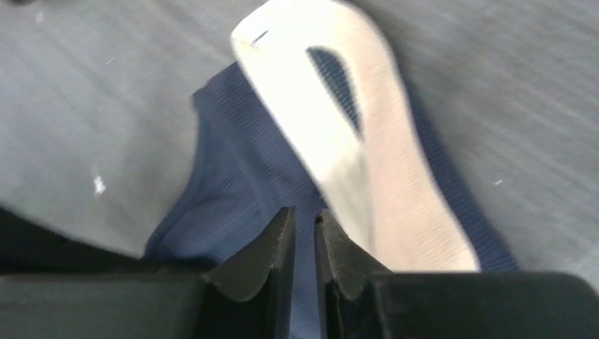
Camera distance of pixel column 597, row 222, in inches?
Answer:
5.0 inches
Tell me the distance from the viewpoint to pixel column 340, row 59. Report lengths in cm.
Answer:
15.4 centimeters
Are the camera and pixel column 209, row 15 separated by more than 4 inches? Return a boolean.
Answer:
true
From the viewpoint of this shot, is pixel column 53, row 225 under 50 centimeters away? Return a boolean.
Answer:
true
